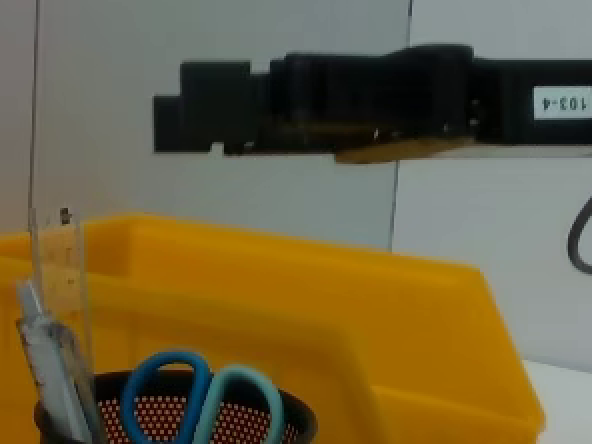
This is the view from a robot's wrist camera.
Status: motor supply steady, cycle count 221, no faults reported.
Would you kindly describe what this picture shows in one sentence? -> A black mechanical arm or gripper extends in front of pale panels, above a yellow bin and a dark mesh cup holding scissors and other items.
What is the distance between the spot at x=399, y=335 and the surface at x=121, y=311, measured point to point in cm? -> 14.3 cm.
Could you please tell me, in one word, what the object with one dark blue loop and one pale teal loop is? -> Scissors
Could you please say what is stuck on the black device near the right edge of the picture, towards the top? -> A white label
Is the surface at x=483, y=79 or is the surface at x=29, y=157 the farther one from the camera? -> The surface at x=29, y=157.
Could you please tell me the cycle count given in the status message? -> 221 cycles
